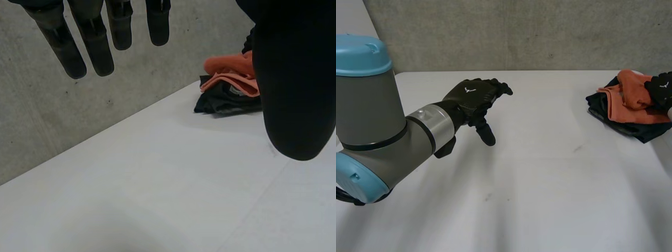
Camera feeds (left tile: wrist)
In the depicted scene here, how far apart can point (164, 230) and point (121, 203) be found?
9.9 cm

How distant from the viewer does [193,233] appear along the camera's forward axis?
0.929 feet

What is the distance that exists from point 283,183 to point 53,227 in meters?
0.354

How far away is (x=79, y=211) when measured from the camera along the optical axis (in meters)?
0.378

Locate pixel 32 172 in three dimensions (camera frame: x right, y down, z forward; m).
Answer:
(-0.353, 0.120, 0.588)

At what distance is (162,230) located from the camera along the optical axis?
0.299 m

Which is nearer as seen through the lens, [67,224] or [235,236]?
[235,236]

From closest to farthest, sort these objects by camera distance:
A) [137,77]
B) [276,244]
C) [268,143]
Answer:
[276,244], [268,143], [137,77]

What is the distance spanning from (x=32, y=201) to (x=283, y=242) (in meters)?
0.443

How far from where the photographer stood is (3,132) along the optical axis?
558mm

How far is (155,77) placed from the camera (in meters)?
0.847

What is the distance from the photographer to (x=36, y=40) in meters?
0.578

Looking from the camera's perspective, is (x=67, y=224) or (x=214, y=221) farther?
(x=67, y=224)

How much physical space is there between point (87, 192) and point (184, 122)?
0.295 meters

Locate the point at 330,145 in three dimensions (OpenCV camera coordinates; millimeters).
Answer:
(258, 31, 365)

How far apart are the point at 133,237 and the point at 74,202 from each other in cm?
16.1

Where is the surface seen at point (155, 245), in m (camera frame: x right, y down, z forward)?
(-0.015, 0.146, 0.279)

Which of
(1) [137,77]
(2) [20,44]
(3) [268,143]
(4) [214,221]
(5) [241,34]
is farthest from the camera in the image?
(5) [241,34]

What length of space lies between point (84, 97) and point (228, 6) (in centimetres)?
81.3

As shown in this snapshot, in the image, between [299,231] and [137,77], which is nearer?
[299,231]

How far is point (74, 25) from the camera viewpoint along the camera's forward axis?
2.073ft

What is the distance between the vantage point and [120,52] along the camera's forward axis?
740mm

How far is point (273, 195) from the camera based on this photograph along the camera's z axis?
0.999 feet
